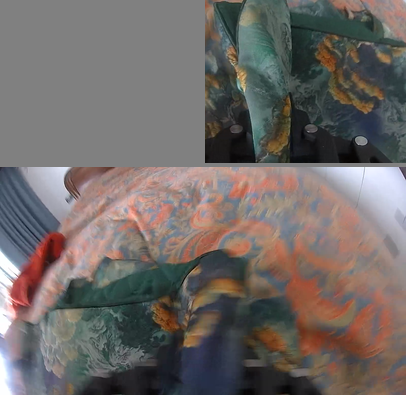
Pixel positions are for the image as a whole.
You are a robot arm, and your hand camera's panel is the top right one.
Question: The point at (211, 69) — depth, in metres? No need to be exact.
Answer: Estimated at 0.17 m.

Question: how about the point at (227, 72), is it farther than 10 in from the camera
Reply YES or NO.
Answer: NO.

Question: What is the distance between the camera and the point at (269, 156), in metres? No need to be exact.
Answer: Around 0.07 m.

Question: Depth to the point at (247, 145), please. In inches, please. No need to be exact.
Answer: Approximately 3 in.

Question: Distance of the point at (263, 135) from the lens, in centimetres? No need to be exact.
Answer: It's roughly 7 cm from the lens.

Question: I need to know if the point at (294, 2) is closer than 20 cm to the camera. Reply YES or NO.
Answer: NO.

